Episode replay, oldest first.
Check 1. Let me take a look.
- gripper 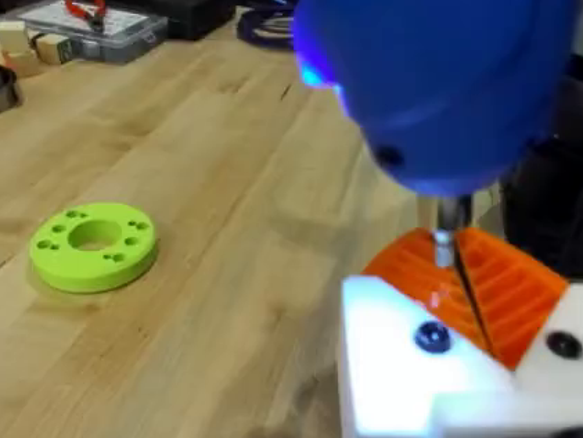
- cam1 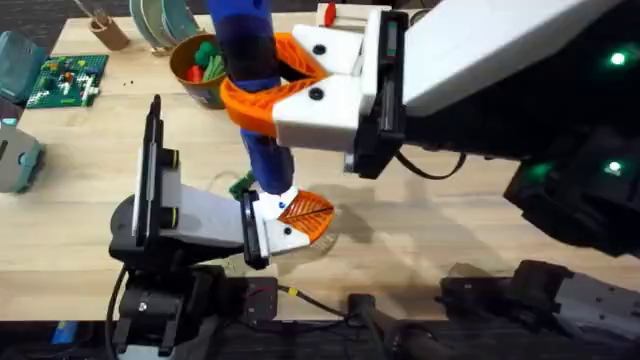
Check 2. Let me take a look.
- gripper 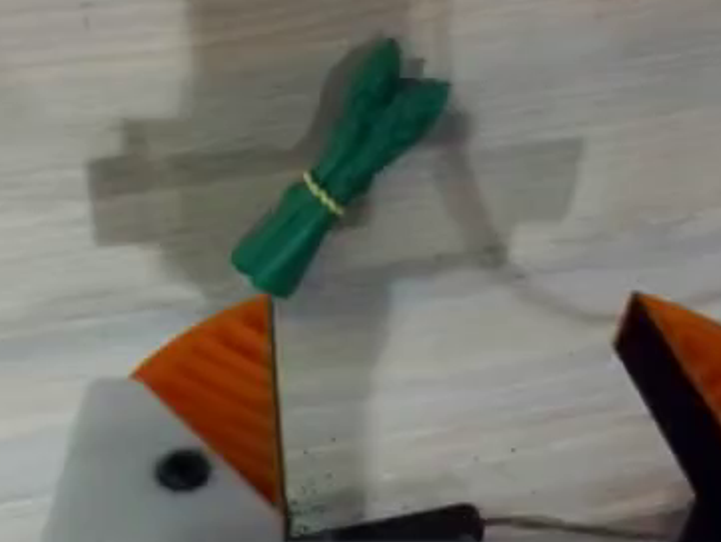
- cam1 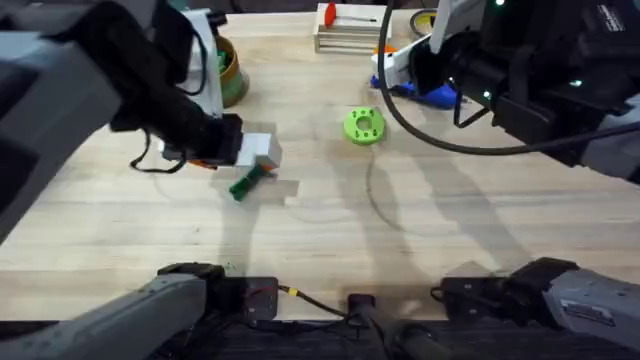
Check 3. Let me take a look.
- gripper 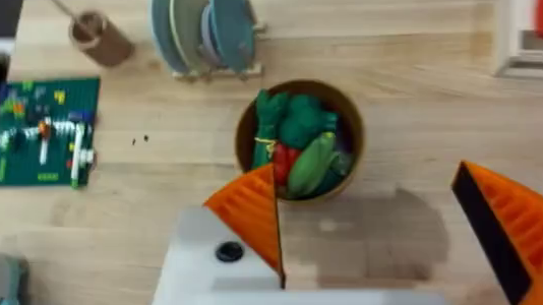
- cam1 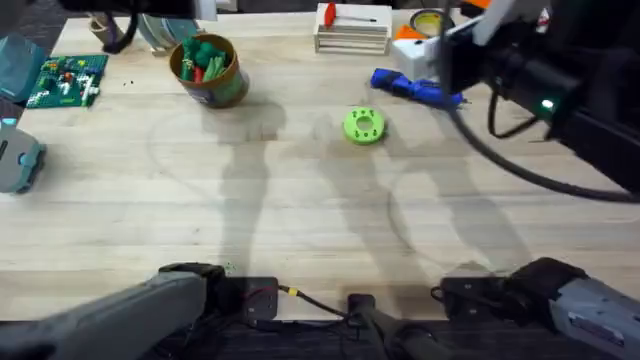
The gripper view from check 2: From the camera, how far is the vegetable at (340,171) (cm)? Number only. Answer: 25.0
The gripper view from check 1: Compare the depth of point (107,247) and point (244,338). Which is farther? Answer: point (107,247)
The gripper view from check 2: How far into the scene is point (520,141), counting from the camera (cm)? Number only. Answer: 28.7
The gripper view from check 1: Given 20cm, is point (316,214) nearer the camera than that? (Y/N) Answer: N
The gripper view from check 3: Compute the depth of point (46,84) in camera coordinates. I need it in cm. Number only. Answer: 57.4
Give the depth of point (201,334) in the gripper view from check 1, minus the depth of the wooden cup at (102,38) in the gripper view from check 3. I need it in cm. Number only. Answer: -16.6
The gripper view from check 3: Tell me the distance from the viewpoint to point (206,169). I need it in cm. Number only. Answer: 50.5
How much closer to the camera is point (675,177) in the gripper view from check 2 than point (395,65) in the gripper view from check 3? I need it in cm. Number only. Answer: 17.8
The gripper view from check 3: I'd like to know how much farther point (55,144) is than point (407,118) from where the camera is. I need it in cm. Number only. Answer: 7.4
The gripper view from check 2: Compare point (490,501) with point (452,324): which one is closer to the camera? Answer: point (452,324)
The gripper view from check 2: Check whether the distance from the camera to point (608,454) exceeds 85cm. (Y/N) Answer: N
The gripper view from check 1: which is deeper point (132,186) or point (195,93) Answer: point (195,93)
